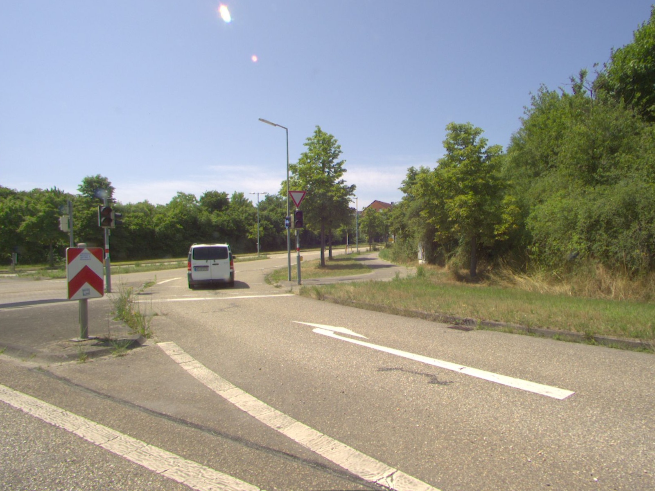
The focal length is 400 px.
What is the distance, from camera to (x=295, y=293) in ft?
47.1

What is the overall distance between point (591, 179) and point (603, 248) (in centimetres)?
398

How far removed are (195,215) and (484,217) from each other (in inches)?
2298

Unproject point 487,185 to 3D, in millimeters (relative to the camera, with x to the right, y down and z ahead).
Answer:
(6457, -2313, 15900)

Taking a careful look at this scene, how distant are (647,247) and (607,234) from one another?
1.26 m

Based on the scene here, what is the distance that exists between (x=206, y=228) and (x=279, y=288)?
176 ft

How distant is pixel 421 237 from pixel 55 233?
36711 millimetres

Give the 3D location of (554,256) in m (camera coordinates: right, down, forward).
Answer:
(8.51, 0.40, 14.55)

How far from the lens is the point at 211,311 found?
34.4 feet

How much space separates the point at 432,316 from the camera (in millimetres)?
8702

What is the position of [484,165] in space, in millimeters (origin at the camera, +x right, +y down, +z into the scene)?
(6303, -3074, 15804)

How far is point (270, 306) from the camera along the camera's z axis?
11359 mm

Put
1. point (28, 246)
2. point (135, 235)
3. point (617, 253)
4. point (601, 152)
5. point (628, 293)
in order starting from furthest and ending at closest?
point (135, 235)
point (28, 246)
point (601, 152)
point (617, 253)
point (628, 293)

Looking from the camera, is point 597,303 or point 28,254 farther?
point 28,254

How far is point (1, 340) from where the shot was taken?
6722mm

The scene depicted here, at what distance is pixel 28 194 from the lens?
54.5 m

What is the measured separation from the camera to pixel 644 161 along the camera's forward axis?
13.1 m

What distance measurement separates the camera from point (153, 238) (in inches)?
2397

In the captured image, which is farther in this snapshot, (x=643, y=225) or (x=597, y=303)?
(x=643, y=225)

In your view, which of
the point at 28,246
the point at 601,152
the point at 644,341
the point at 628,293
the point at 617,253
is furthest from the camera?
the point at 28,246

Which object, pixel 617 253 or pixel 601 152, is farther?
pixel 601 152

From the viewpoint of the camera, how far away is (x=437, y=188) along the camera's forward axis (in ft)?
55.8

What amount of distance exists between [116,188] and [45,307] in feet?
168
